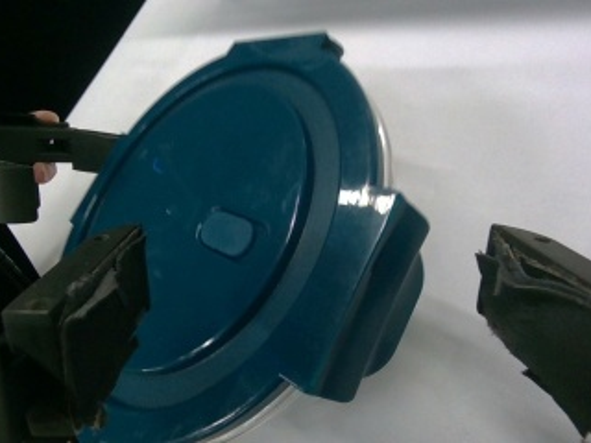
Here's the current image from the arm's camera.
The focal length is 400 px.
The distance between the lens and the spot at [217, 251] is 11.9 centimetres.
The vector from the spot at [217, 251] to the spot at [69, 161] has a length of 15.6 centimetres.
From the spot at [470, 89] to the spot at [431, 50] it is 3.4 centimetres.
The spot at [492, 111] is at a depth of 16.7 centimetres.
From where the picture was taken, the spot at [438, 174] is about 16.9 centimetres away.
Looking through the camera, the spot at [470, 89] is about 17.6 centimetres away.
